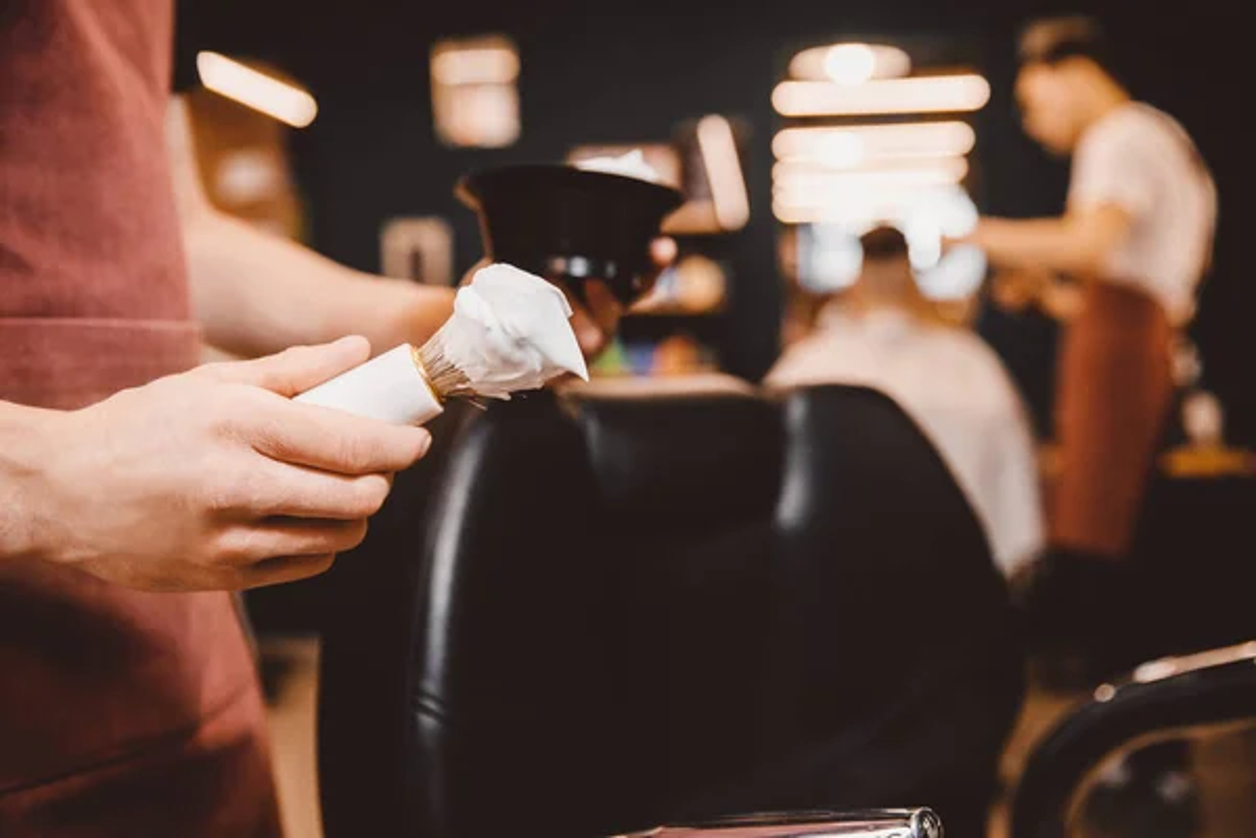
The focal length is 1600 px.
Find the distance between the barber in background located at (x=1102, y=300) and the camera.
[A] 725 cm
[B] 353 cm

[B]

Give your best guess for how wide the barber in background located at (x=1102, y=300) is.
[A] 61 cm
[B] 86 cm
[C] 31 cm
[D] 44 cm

[D]

